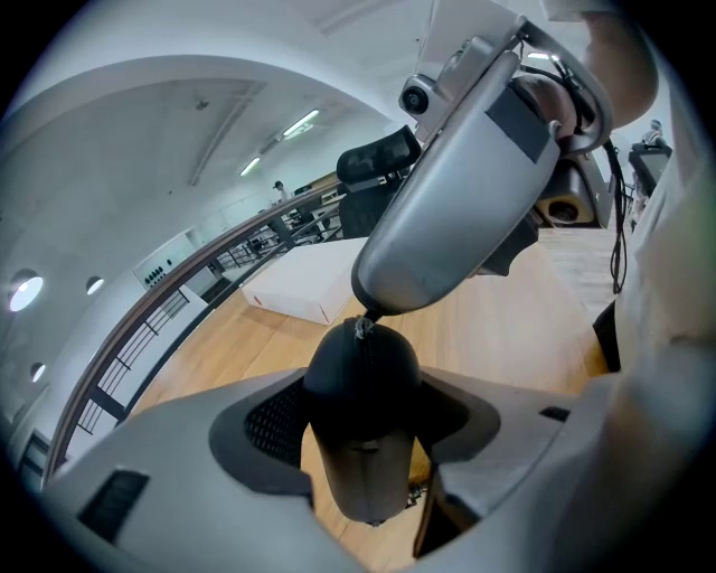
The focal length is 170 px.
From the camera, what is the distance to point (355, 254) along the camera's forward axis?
357 millimetres

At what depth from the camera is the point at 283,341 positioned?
0.971ft

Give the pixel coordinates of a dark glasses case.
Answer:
[361, 379]

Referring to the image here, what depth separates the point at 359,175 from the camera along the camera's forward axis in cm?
60.7

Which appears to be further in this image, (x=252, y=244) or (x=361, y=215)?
(x=252, y=244)

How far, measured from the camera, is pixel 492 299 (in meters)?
0.219

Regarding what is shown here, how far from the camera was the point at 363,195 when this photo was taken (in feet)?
2.266

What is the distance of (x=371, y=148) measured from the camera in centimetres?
54.4

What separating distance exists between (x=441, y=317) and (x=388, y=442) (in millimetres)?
201

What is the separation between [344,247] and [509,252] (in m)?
0.358

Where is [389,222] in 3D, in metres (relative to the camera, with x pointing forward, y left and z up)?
(0.040, -0.008, 0.016)

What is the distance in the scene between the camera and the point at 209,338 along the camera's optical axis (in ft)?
1.312

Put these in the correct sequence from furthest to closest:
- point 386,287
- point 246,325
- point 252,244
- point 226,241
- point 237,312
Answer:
point 252,244
point 226,241
point 237,312
point 246,325
point 386,287

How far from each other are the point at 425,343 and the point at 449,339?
0.031 m

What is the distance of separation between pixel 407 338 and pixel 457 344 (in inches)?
2.59

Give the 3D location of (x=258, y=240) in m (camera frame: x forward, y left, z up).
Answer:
(3.594, 2.291, 1.083)

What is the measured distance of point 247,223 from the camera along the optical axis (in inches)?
30.64

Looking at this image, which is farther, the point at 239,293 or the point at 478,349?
the point at 239,293
